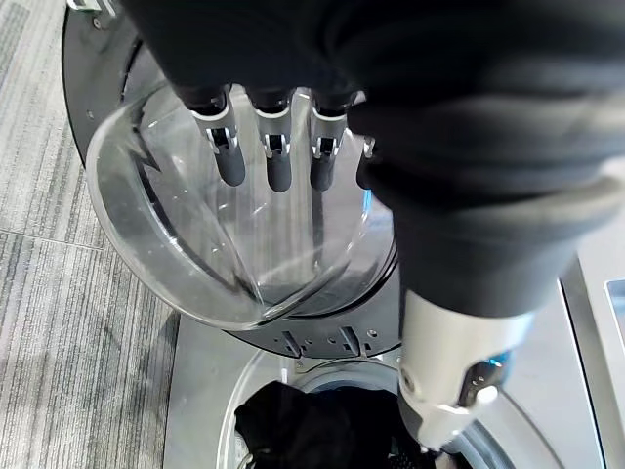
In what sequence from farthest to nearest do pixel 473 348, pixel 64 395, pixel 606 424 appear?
pixel 64 395 → pixel 606 424 → pixel 473 348

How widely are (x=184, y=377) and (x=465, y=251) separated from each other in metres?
0.631

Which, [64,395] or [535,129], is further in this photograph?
[64,395]

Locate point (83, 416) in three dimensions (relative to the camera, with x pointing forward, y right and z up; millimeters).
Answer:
(488, -379, -267)

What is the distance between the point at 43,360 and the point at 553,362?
66.5 cm

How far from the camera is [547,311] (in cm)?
29.2

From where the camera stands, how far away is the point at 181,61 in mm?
75

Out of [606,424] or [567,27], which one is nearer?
[567,27]

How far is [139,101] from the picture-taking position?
0.237 meters

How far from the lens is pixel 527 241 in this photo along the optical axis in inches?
2.48

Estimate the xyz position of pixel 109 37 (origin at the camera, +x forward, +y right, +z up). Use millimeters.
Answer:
(259, -179, 183)

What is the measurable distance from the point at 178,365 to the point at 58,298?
234mm

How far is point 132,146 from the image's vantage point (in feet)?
0.858

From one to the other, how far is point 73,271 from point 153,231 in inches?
12.70

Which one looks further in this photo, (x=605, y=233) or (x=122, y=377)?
(x=122, y=377)

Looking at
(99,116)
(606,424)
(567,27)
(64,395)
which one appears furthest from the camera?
(64,395)

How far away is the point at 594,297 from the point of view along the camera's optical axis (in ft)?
0.907

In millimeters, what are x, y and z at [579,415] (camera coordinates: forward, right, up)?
(262, 227, -143)

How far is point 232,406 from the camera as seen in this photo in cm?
48.4

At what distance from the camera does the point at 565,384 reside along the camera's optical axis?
0.892ft

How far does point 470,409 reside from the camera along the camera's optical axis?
0.096 m

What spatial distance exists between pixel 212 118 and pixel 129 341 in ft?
1.895

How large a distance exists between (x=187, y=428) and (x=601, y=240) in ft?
2.098
